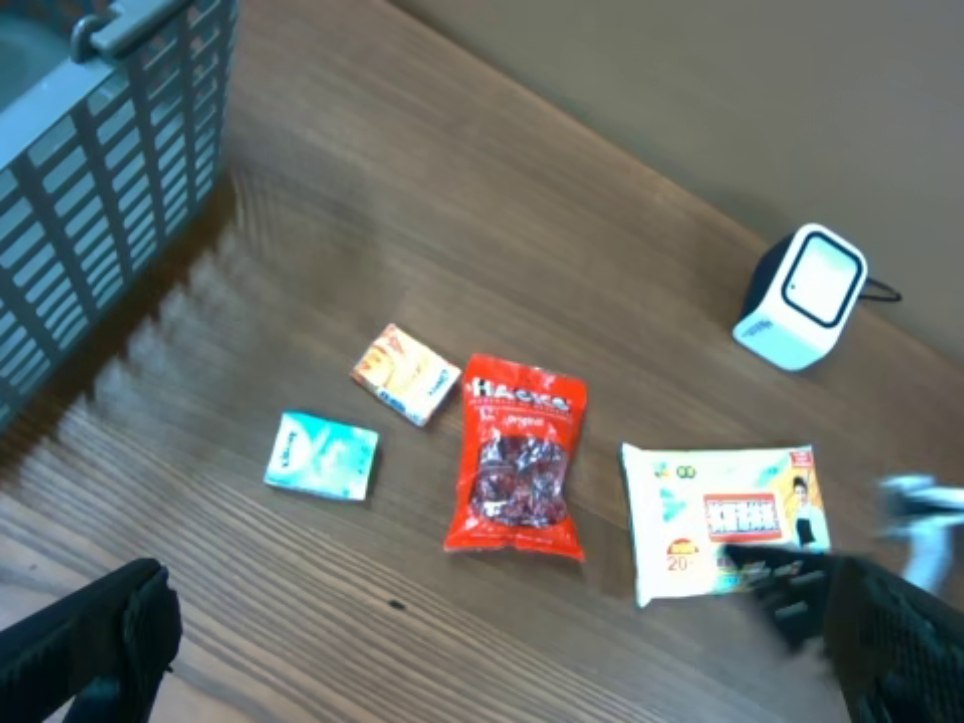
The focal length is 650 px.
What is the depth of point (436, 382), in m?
0.532
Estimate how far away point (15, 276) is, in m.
0.321
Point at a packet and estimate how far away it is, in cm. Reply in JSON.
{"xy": [527, 402], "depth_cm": 55.1}
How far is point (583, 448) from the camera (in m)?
0.584
